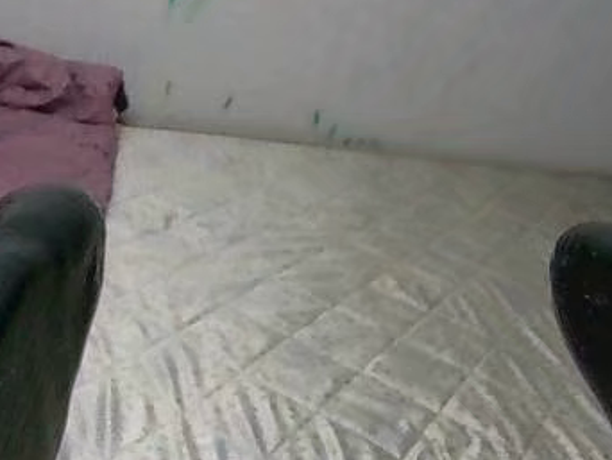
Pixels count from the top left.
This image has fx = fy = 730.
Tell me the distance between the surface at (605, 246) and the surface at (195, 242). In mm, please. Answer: About 973 mm
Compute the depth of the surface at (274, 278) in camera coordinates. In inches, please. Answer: About 39.4 in
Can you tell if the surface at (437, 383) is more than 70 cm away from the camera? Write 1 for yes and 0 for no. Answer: 1
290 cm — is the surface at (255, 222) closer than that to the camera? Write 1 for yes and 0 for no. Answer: 1
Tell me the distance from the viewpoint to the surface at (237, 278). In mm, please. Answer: About 980 mm
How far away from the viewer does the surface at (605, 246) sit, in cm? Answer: About 9.1 cm
